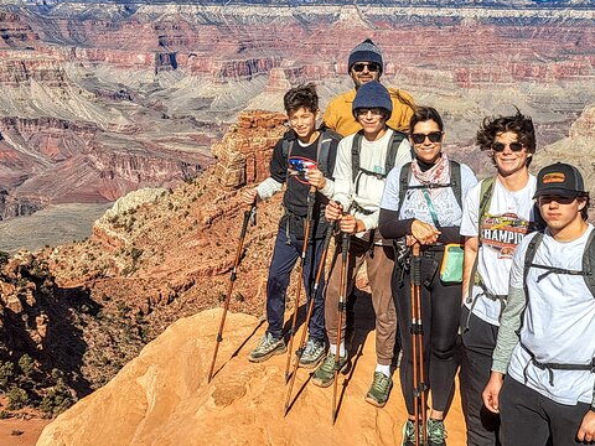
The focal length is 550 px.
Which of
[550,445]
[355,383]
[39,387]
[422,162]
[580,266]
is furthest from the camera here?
[39,387]

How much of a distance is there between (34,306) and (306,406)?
60.2 ft

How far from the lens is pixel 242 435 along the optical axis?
5983 millimetres

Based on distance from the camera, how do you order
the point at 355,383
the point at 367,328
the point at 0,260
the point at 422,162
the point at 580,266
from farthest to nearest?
1. the point at 0,260
2. the point at 367,328
3. the point at 355,383
4. the point at 422,162
5. the point at 580,266

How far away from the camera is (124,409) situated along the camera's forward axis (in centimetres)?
842

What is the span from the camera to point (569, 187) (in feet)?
13.2

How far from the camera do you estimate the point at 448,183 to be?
5.65 meters

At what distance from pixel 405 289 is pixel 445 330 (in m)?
0.59

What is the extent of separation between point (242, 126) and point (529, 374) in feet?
81.2

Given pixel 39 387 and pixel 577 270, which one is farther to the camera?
pixel 39 387

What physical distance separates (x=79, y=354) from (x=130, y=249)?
870cm

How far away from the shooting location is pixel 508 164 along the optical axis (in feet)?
16.7

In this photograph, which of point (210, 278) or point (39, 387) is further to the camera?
point (210, 278)

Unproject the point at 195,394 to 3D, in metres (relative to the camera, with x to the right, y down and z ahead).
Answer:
(-1.37, 2.31, 7.48)

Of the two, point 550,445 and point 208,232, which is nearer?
point 550,445

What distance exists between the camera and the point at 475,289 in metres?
5.34

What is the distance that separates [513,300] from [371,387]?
2.76 metres

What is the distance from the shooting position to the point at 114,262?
29152 millimetres

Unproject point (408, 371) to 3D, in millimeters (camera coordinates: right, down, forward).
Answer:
(1282, 1705, 6313)

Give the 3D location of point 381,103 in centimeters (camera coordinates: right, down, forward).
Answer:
(92, -131, 590)

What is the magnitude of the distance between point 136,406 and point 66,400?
8701 millimetres

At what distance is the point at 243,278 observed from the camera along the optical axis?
80.2ft

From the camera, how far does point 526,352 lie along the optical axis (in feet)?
14.7
